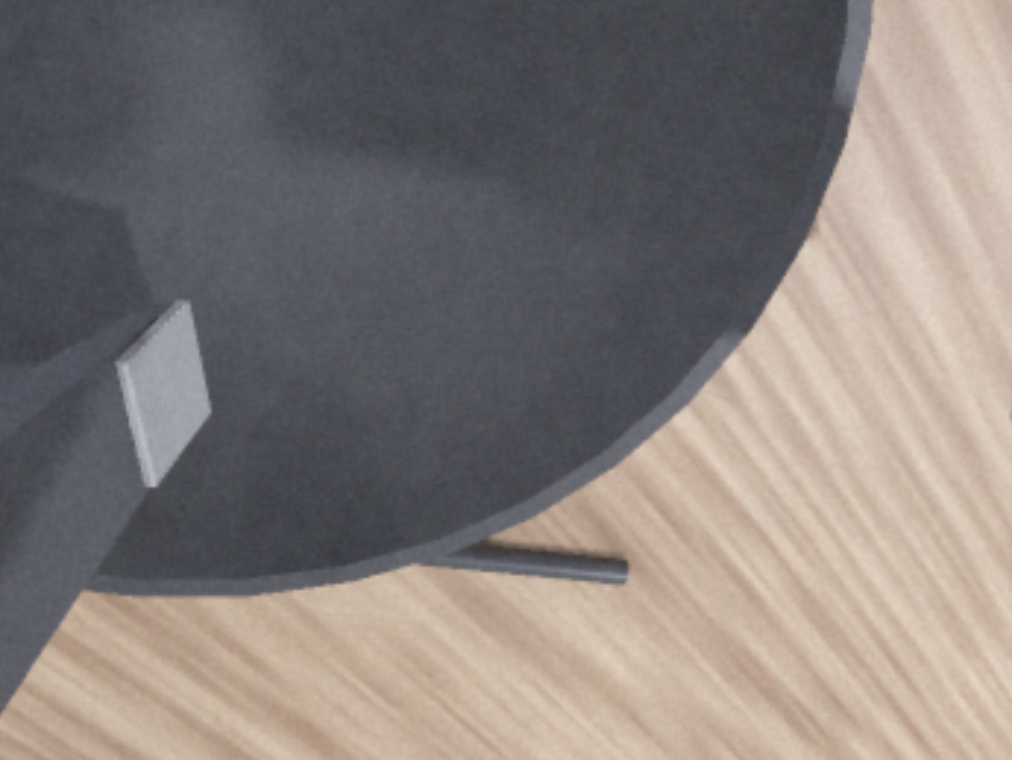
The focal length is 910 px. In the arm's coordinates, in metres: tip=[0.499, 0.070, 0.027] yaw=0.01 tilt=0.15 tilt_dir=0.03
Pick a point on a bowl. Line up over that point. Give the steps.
Bowl: at (265, 13)
Going straight down, the gripper lands at: (605, 330)
Offset right in the picture ≈ -0.044 m
Offset up in the picture ≈ 0.041 m
Picture right, in the arm's axes = (cos(yaw), sin(yaw)) = (cos(0.01), sin(0.01)) = (1.000, 0.010)
Picture up, in the arm's axes = (-sin(yaw), cos(yaw)) = (-0.010, 1.000)
Move = offset right · picture right + offset up · picture up = -0.044 · (1.000, 0.010) + 0.041 · (-0.010, 1.000) = (-0.044, 0.041) m
New position = tip + move = (0.499, 0.070) + (-0.044, 0.041) = (0.455, 0.111) m
Length of the move = √((-0.044)² + 0.041²) = 0.060 m
Lined up already (within 0.02 m)? 0.060 ≥ 0.02, so no
